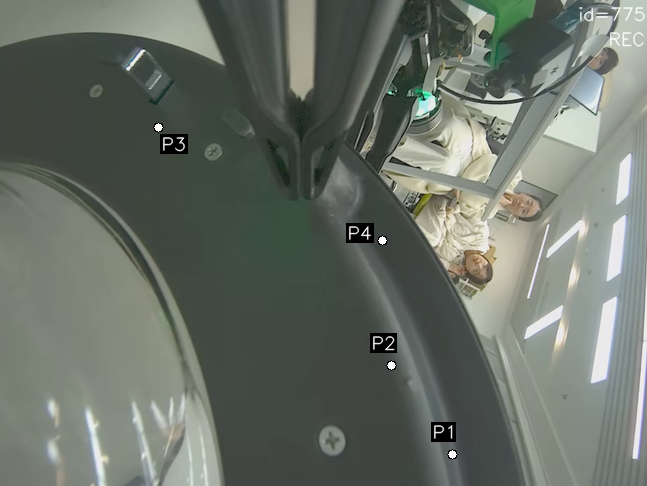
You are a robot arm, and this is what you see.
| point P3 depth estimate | 14 cm. |
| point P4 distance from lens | 11 cm. |
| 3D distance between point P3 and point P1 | 16 cm. |
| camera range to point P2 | 10 cm. |
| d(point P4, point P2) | 4 cm. |
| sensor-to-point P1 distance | 10 cm. |
